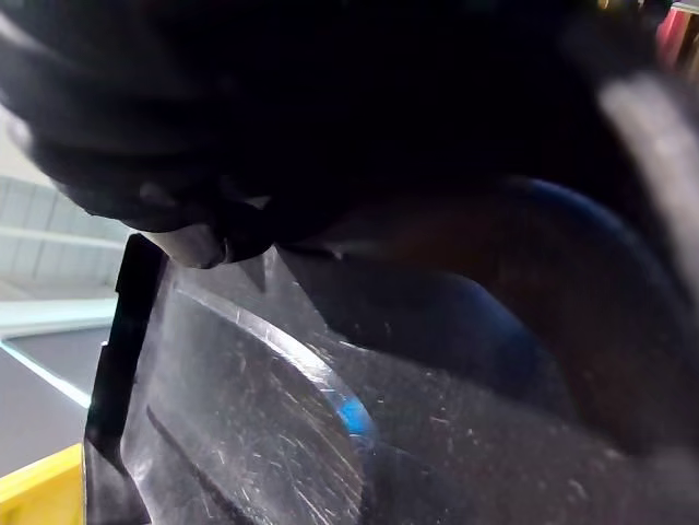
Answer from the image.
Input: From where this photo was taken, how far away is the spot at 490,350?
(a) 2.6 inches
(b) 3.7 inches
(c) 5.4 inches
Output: a
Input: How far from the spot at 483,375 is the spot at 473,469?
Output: 0.7 inches
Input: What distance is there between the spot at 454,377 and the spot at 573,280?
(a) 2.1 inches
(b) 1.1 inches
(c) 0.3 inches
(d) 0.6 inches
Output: b
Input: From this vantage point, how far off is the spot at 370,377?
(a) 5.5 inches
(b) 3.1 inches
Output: b
